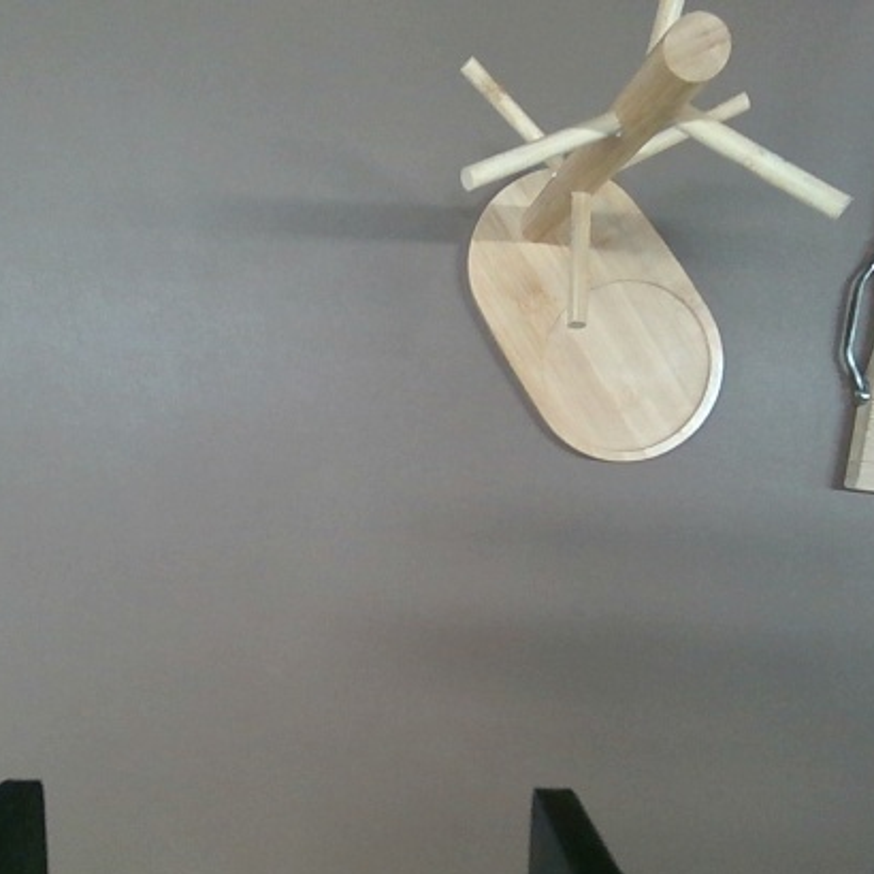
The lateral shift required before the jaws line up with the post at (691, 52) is 137 mm right.
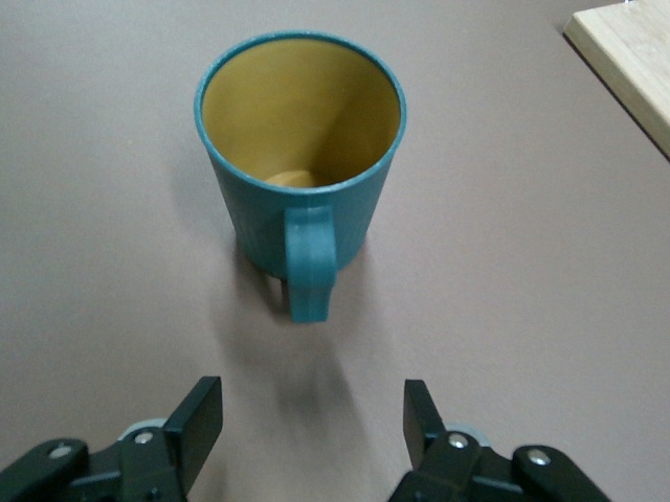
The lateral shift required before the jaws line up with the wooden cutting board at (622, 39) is 236 mm right.
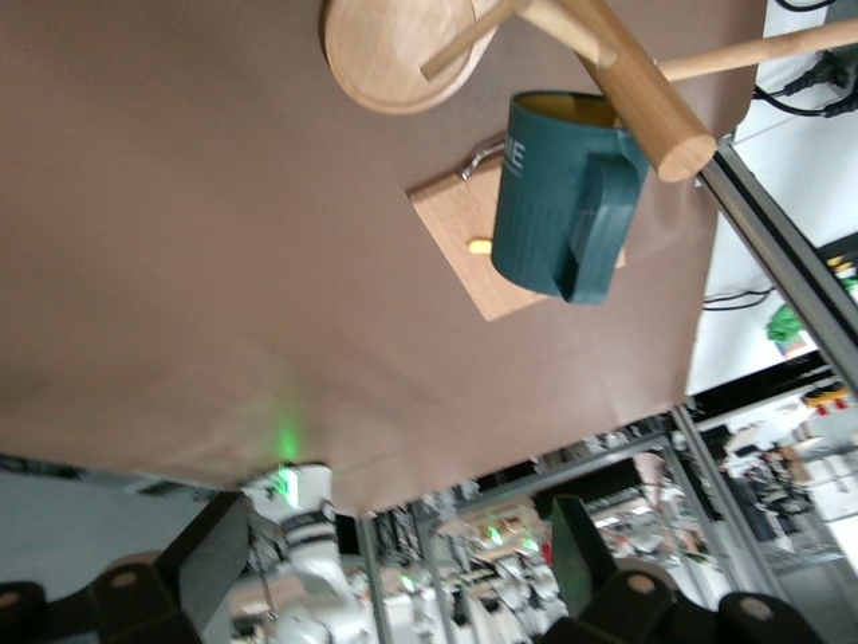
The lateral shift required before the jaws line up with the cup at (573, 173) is 78 mm right.
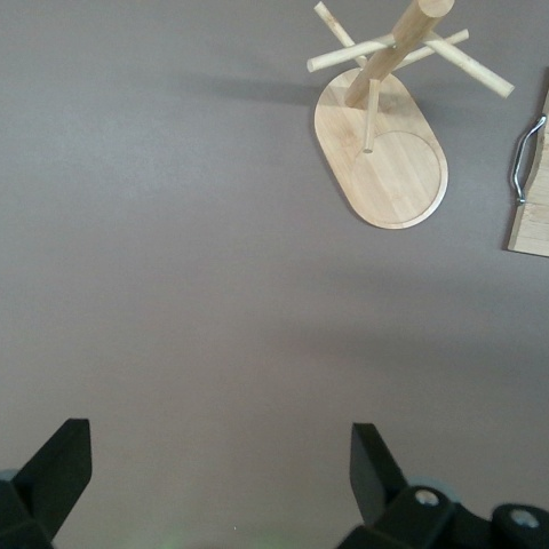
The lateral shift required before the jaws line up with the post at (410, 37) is 132 mm right.
